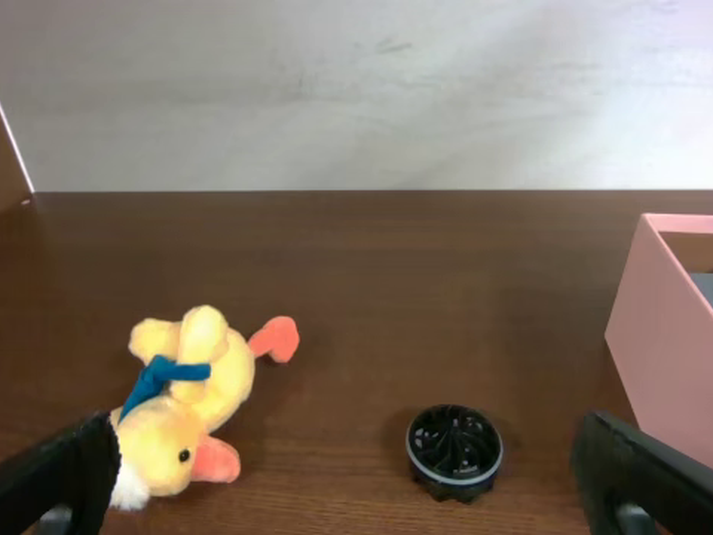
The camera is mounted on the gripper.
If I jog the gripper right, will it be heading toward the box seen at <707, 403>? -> yes
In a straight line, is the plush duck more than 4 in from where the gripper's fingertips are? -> yes
